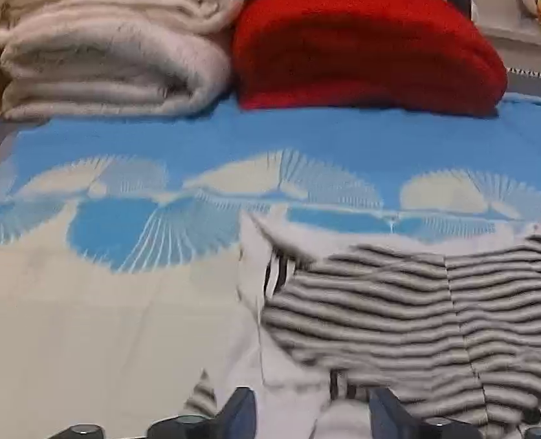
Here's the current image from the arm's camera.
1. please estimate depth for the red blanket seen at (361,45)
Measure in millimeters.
900 millimeters
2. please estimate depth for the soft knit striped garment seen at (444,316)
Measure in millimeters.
401 millimeters
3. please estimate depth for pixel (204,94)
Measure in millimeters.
937 millimeters
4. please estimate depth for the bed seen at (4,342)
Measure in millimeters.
430 millimeters
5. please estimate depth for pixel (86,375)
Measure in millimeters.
394 millimeters
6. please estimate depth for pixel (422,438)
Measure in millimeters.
89 millimeters
